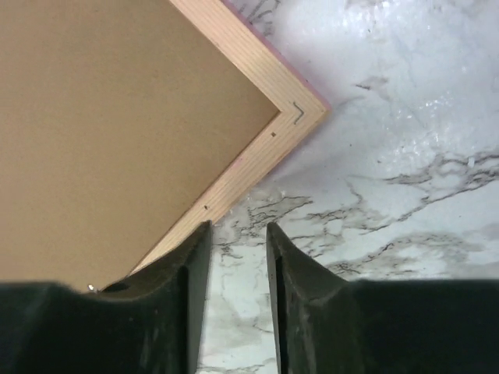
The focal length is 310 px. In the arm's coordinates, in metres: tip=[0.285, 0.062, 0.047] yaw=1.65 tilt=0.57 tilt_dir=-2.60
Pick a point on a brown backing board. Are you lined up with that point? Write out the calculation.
Brown backing board: pixel (127, 113)
Spot straight below the gripper: (259, 200)
Offset right in the image ~ -0.072 m
Offset up in the image ~ 0.052 m
Image right, in the arm's axes = (cos(yaw), sin(yaw)) = (cos(1.65), sin(1.65)) = (-0.079, 0.997)
Image up, in the arm's axes = (-sin(yaw), cos(yaw)) = (-0.997, -0.079)
Move = offset right * image right + offset up * image up = -0.072 * (-0.079, 0.997) + 0.052 * (-0.997, -0.079) = (-0.046, -0.076) m
Goal = tip + move = (0.285, 0.062) + (-0.046, -0.076) = (0.239, -0.014) m
Length of the move = sqrt((-0.046)**2 + (-0.076)**2) = 0.089 m
Lined up (within 0.02 m)? 0.089 >= 0.02, so no
